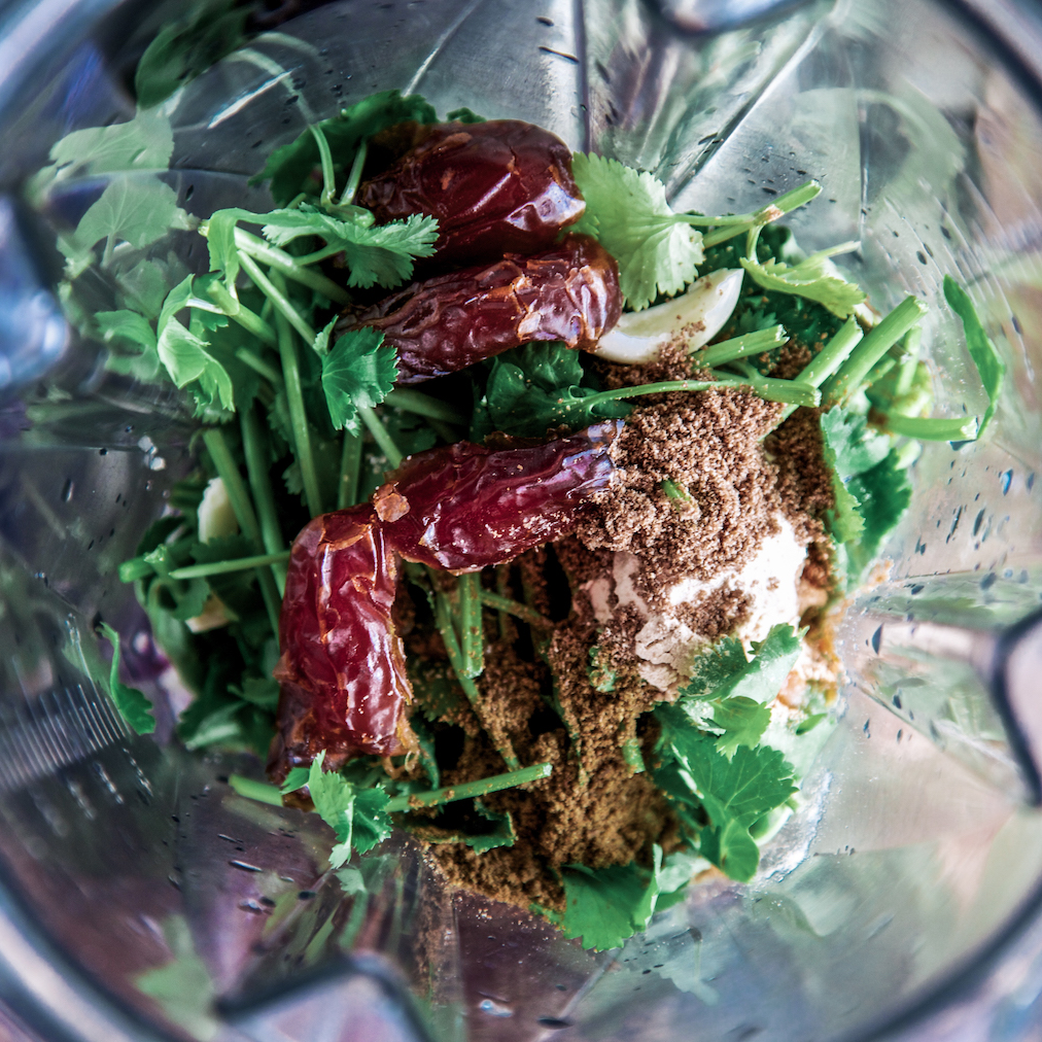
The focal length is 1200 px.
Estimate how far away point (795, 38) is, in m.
0.218
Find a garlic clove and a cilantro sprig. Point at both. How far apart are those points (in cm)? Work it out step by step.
Garlic clove: pixel (673, 320), depth ~ 22.4 cm
Cilantro sprig: pixel (655, 227), depth ~ 21.3 cm
Offset in the image plane ~ 1.6 cm
Depth offset = 22.4 - 21.3 = 1.1 cm
Total distance = sqrt(offset in the image plane**2 + depth offset**2) = sqrt(1.6**2 + 1.1**2) = 1.9 cm
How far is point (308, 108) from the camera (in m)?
0.230
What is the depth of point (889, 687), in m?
0.244
